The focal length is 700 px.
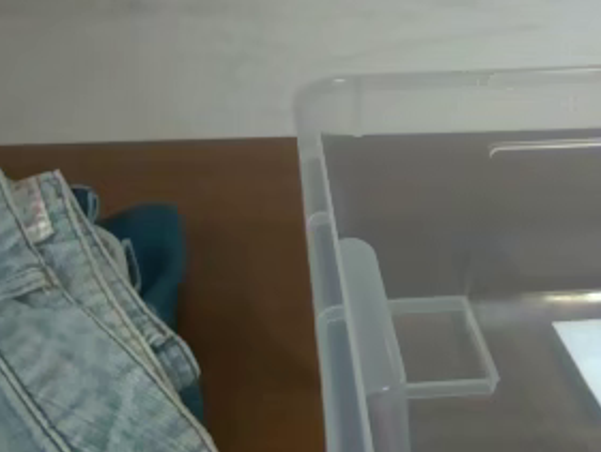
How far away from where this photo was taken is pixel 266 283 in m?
0.44

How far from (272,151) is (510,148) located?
0.27 m

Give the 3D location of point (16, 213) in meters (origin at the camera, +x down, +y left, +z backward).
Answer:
(-0.006, 0.126, -0.312)

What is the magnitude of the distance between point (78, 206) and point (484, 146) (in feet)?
0.71

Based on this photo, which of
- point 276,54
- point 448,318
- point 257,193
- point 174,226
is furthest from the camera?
point 276,54

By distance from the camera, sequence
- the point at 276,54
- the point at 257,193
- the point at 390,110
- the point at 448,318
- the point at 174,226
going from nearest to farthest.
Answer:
the point at 390,110
the point at 448,318
the point at 174,226
the point at 257,193
the point at 276,54

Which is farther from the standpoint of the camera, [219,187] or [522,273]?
[219,187]

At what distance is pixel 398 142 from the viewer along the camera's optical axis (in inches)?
14.59

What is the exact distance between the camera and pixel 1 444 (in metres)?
0.23

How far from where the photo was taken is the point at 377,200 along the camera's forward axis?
383 mm

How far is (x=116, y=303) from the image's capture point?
11.20 inches

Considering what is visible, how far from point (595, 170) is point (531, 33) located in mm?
231

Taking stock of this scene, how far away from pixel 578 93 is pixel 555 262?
0.328 ft

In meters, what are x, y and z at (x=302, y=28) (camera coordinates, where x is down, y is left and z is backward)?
(-0.166, -0.002, -0.586)

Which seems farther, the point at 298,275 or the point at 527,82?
the point at 298,275

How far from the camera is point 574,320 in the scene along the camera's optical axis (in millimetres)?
392

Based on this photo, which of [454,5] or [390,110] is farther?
[454,5]

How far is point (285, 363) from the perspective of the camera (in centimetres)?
37.6

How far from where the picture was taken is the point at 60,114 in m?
0.64

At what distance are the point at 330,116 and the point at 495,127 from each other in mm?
96

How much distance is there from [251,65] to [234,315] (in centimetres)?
27.1

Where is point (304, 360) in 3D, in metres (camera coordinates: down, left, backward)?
(0.073, -0.003, -0.378)

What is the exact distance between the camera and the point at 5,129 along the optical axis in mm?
647
